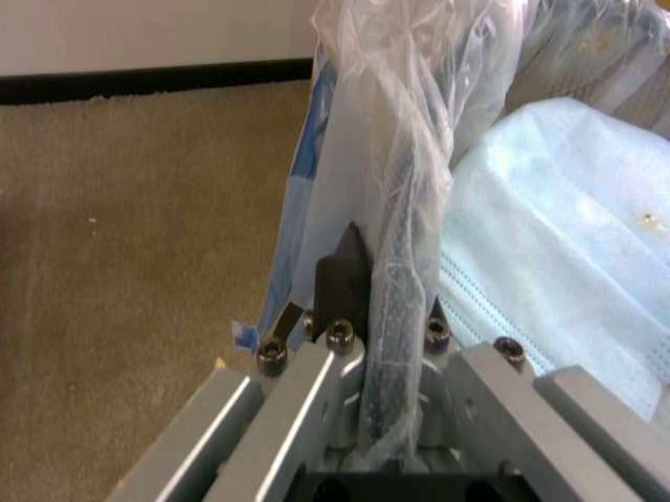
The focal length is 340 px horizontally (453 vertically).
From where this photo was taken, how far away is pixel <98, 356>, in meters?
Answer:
0.532
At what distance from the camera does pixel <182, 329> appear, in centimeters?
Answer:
57.9
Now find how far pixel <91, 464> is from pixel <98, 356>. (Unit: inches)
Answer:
5.0
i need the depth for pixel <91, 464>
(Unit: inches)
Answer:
18.1
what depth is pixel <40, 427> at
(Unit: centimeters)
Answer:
47.1
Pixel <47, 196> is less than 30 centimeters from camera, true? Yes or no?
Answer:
no
